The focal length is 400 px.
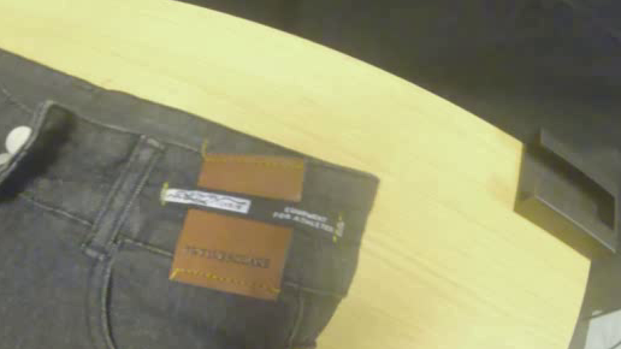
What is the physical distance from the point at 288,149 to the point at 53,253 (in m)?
0.112

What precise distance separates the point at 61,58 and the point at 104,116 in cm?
8.3

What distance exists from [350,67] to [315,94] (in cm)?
3.4

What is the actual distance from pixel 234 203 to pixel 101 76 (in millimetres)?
124

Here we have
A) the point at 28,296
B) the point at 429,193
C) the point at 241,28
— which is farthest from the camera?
the point at 241,28

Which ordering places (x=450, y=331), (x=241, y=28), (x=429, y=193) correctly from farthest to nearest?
(x=241, y=28) → (x=429, y=193) → (x=450, y=331)

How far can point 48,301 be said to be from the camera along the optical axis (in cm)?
11.3

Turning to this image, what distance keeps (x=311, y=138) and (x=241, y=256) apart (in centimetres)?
7.5

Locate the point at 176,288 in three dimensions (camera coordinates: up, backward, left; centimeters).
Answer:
(-4.7, -12.8, 4.8)

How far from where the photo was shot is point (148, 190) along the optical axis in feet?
0.475

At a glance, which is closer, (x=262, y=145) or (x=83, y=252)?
(x=83, y=252)

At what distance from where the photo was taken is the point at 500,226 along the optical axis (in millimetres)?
178

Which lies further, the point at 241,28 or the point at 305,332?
the point at 241,28

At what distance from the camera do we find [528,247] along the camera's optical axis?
176 millimetres

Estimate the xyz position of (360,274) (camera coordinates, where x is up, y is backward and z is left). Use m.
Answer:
(-0.046, -0.153, -0.022)

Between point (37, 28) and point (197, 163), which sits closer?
point (197, 163)

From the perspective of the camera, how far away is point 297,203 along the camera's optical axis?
6.02 inches

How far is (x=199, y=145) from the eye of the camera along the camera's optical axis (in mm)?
161

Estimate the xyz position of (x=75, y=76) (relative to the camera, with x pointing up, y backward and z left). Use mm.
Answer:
(67, -181, 127)

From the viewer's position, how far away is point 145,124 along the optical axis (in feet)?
0.530

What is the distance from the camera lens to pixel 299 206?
0.501 ft

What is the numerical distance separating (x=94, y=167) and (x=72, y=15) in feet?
0.548

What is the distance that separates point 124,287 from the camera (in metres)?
0.124
